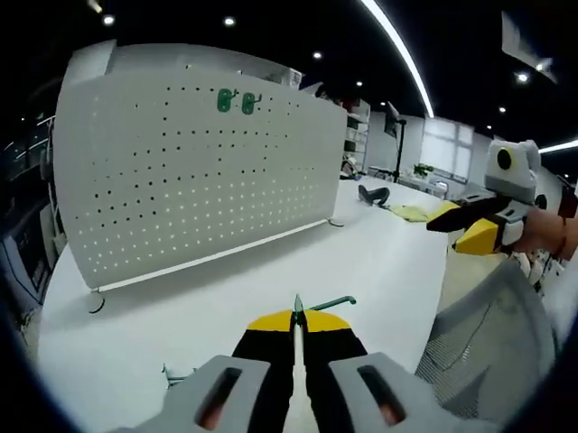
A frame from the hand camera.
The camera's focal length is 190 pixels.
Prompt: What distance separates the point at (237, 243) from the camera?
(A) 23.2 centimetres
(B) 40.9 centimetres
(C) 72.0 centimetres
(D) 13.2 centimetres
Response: B

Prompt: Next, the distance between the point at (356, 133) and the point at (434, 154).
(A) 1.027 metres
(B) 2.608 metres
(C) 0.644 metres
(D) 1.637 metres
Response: B

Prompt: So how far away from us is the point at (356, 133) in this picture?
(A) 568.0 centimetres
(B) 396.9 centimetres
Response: B

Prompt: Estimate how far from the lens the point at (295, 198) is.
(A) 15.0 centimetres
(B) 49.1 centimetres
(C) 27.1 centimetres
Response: B

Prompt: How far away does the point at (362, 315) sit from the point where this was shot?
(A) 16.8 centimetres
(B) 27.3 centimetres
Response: B

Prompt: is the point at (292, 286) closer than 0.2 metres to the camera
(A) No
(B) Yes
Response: A

